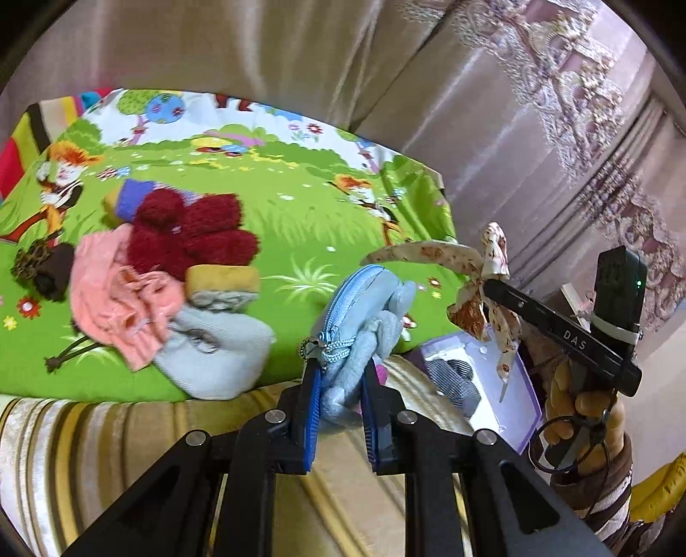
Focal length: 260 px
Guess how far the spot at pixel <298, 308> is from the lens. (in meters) Roughly 0.291 meters.
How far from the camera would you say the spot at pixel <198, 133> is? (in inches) Roughly 17.0 inches.
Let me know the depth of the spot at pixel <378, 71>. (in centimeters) It's about 47.4 centimeters away.
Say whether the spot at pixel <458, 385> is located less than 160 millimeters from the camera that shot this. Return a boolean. false
